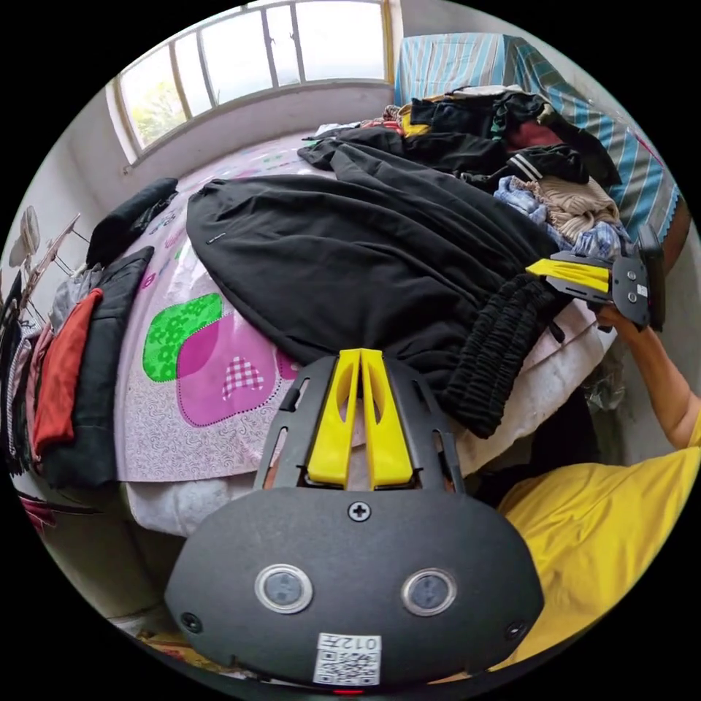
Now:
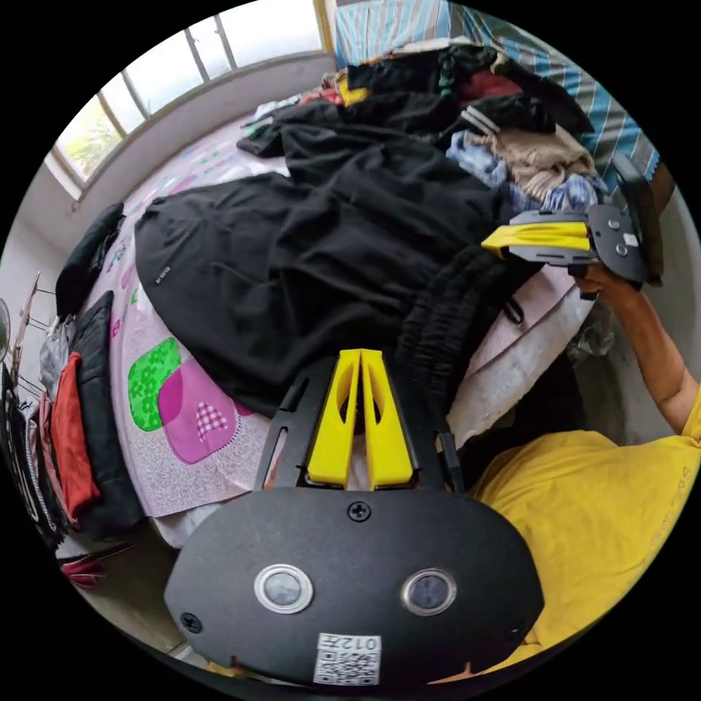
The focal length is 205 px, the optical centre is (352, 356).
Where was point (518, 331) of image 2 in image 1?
[557, 345]
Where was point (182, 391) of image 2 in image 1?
[214, 343]
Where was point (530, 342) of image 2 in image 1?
[566, 356]
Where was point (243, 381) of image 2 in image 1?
[295, 341]
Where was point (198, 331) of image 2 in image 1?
[251, 289]
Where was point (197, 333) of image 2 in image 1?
[249, 290]
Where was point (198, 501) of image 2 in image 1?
[193, 473]
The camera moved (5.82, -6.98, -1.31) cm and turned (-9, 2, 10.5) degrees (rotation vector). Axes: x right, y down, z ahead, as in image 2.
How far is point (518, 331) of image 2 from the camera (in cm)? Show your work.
Same point in image 1: (557, 345)
Lens distortion: too large to triangulate
Depth: about 22.3 cm
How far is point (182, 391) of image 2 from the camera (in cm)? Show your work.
Same point in image 1: (214, 343)
Lens distortion: too large to triangulate
Depth: about 24.1 cm
